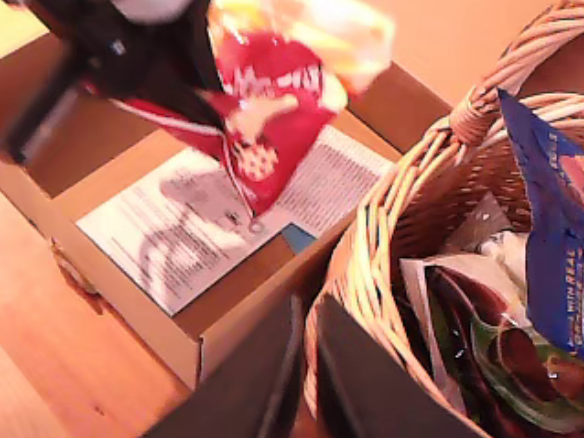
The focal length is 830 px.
Prompt: Which has more distance from the camera: the surface at (376, 134) or the surface at (522, 416)?
[A] the surface at (376, 134)
[B] the surface at (522, 416)
Response: [A]

Prompt: Hey, which is nearer the camera, the surface at (233, 334) or the surface at (99, 295)?
[A] the surface at (233, 334)
[B] the surface at (99, 295)
Response: [A]

Prompt: Let me know the depth of the printed paper sheet located at (193, 226).
[A] 81 mm
[B] 479 mm
[C] 147 mm
[D] 265 mm
Response: [B]

Prompt: Estimate the camera's range to the surface at (275, 424).
[A] 98 mm
[B] 421 mm
[C] 204 mm
Response: [A]

